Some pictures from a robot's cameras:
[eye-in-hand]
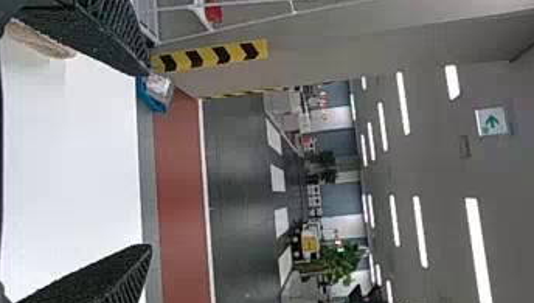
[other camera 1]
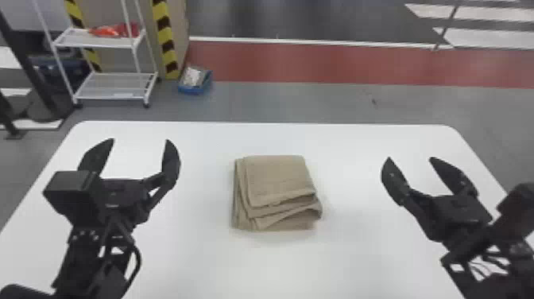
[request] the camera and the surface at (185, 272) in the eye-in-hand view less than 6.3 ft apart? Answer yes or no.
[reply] no
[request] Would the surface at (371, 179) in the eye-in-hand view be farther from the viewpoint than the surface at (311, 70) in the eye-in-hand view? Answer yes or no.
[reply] yes
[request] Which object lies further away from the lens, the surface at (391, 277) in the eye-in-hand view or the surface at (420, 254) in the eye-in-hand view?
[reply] surface at (391, 277) in the eye-in-hand view
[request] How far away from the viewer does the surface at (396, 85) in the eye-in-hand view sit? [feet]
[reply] 23.1
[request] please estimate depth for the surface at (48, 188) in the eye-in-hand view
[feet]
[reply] 1.2
